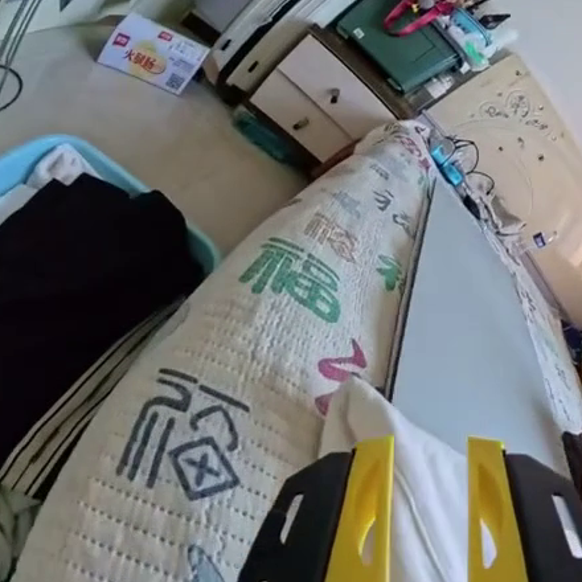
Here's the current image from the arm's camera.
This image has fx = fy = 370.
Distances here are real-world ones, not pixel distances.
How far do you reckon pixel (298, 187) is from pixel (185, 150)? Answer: 45 centimeters
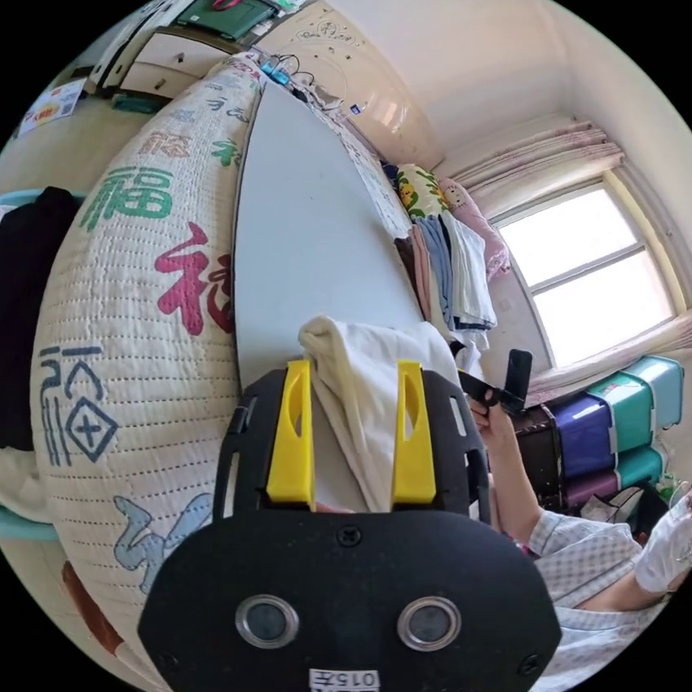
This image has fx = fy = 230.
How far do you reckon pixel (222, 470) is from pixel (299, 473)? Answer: 3 centimeters
